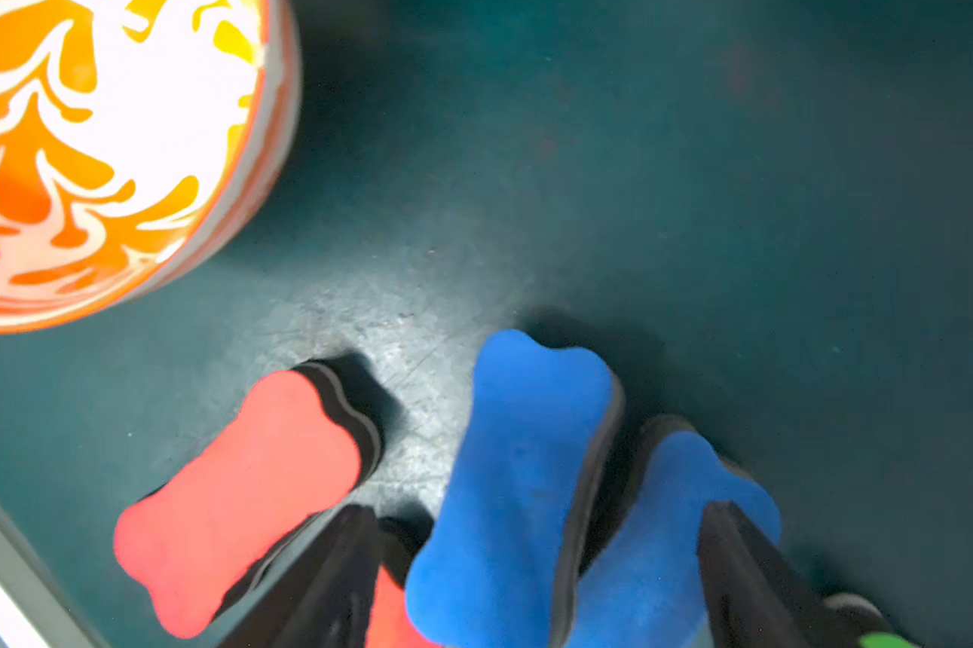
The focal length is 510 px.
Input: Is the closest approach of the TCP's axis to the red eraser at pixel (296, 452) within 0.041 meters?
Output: No
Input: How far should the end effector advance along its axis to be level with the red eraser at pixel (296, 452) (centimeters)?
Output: 4.2 centimeters
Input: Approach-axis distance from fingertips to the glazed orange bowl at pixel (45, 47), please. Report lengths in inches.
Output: 3.5 inches
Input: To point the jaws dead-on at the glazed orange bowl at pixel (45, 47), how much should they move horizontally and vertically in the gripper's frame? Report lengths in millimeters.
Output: Left 138 millimeters and up 73 millimeters
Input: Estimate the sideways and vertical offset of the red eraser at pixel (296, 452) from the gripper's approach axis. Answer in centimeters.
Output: Left 6.7 centimeters and down 2.2 centimeters
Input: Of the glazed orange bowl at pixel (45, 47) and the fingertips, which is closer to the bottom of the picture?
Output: The fingertips
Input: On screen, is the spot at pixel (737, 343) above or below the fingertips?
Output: Above
